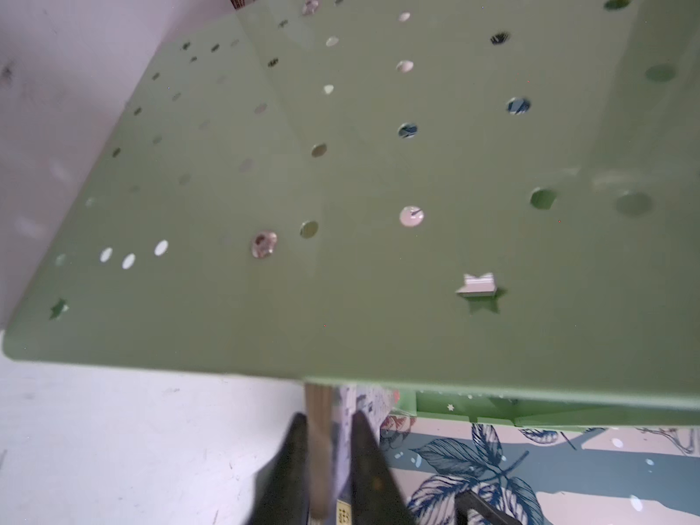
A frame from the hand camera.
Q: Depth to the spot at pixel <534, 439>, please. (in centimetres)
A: About 76.8 centimetres.
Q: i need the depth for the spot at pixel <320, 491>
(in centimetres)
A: Its depth is about 8.5 centimetres.
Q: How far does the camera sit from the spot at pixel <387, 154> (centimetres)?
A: 9.2 centimetres or so.
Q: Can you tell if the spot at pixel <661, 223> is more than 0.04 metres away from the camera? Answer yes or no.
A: Yes
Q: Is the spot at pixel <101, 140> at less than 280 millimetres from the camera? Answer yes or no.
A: Yes
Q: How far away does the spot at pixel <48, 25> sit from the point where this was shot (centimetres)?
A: Approximately 13.1 centimetres.
